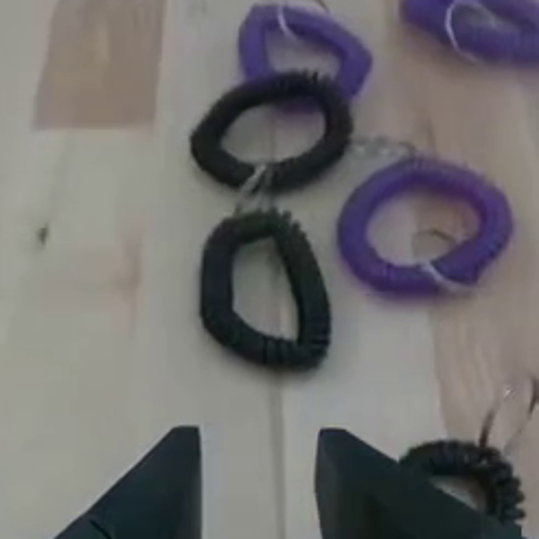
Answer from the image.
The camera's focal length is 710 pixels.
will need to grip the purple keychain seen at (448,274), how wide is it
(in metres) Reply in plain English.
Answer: A grasp on the purple keychain seen at (448,274) requires a jaw opening of about 0.047 m.
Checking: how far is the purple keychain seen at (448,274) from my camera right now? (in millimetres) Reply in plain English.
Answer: Seen from the camera, the purple keychain seen at (448,274) lies at a depth of 212 mm.
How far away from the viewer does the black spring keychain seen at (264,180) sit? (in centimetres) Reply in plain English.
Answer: From the lens, the black spring keychain seen at (264,180) is about 23.5 cm away.
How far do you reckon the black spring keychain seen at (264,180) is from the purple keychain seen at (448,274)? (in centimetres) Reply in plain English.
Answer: The black spring keychain seen at (264,180) and the purple keychain seen at (448,274) sit about 6.6 cm from each other.
